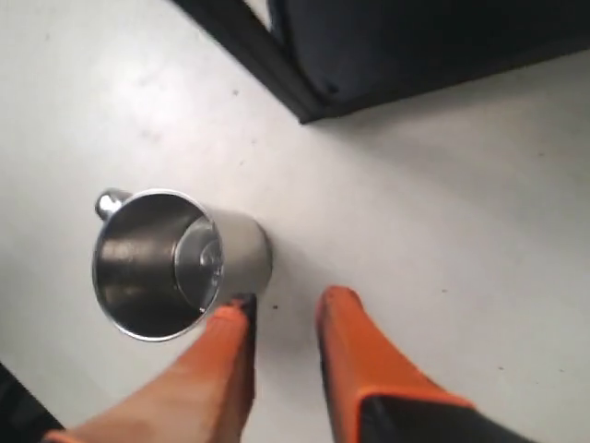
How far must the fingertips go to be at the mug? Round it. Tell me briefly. 22 cm from the fingertips.
